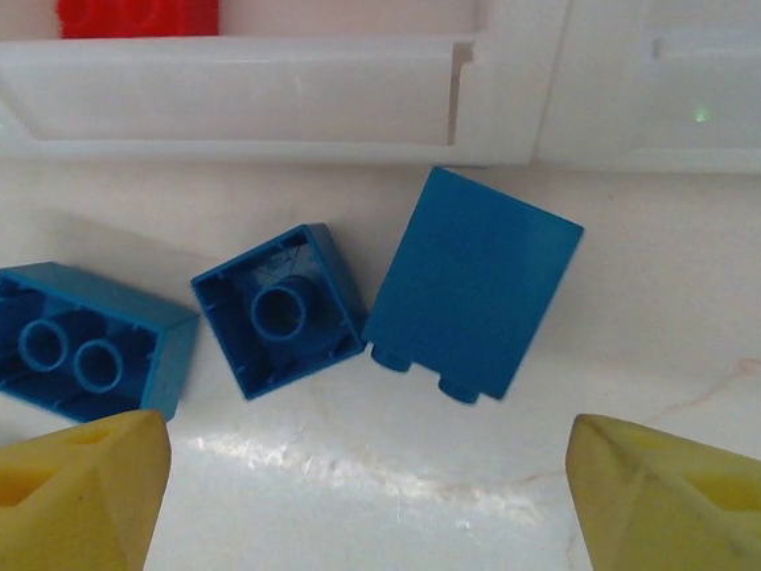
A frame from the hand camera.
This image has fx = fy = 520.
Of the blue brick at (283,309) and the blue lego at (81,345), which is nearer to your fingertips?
the blue brick
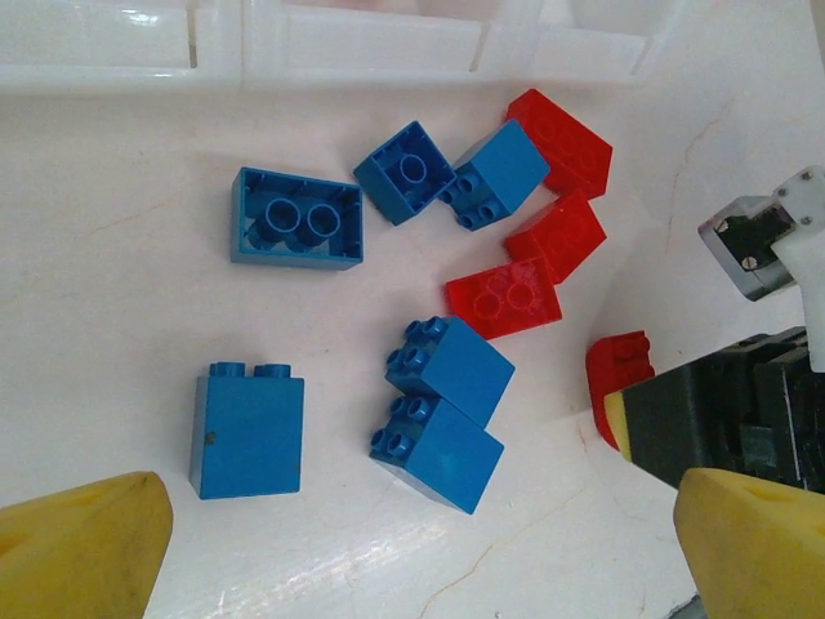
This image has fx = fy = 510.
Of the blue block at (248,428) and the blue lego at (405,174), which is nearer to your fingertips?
the blue block
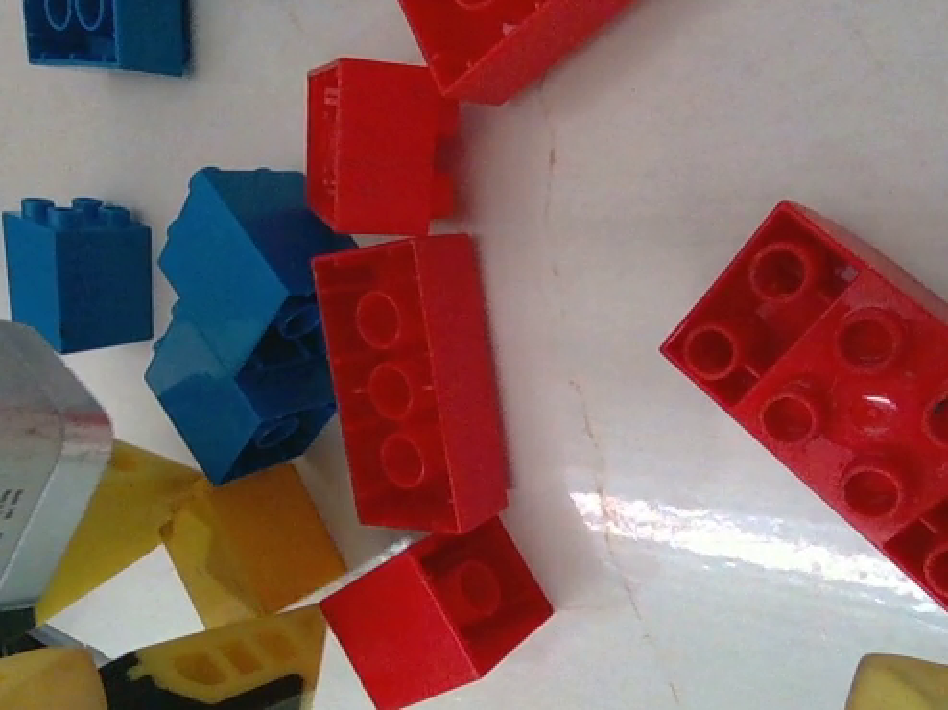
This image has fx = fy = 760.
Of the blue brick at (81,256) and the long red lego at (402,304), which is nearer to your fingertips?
the long red lego
